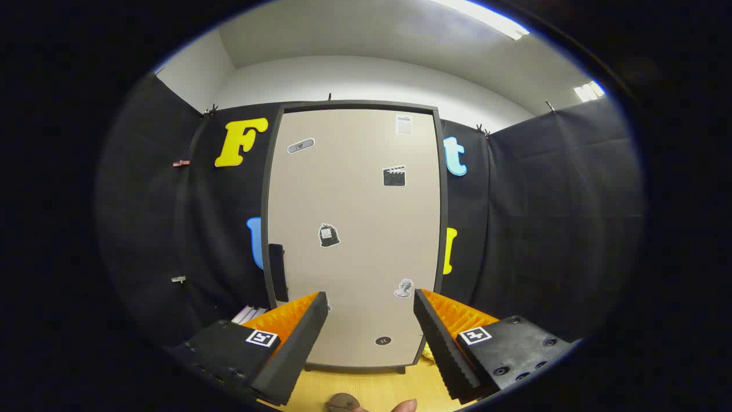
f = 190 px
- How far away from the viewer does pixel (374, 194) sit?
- 34.5 centimeters
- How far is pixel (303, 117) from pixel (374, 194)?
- 25.2 centimeters
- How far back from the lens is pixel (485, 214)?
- 94.0 centimeters
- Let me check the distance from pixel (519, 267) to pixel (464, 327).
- 104.8 centimeters
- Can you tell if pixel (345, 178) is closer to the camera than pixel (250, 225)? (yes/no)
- Yes
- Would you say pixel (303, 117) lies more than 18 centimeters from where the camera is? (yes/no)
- Yes
